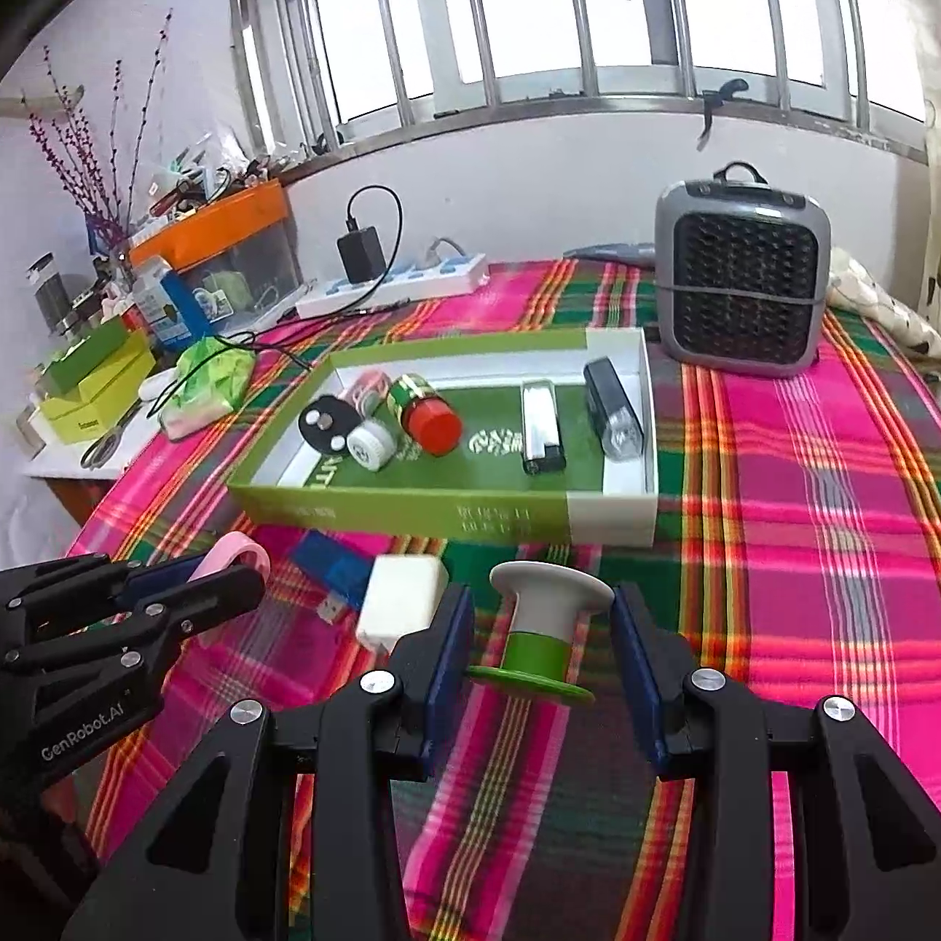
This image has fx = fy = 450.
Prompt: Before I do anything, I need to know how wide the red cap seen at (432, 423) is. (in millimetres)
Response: 34 millimetres

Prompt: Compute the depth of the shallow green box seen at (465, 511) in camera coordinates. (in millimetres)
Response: 199 millimetres

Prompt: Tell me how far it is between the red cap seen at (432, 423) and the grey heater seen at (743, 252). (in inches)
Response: 8.4 inches

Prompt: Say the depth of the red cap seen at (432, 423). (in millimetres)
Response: 245 millimetres

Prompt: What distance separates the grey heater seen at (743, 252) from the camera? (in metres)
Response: 0.225 metres

